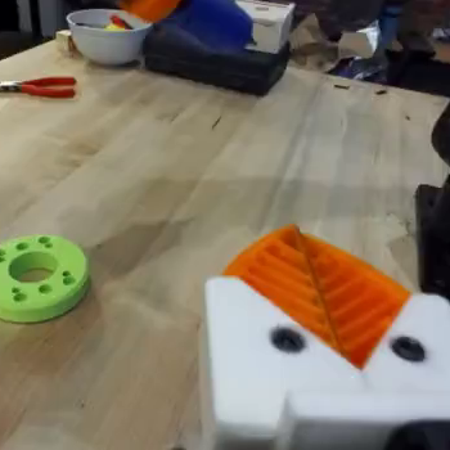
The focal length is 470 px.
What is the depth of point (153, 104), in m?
0.728
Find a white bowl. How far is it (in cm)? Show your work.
Position in the image: (111, 46)
Edge pixels: (72, 37), (144, 37)
Apparent span = 144 - 72 = 72 px
True span: about 12.3 cm
Distance = focal length * true span / apparent span = 470 * 12.3 / 72 = 80.3 cm
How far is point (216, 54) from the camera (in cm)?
79.3
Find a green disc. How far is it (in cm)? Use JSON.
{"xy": [34, 271], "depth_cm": 40.0}
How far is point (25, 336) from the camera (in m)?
0.349
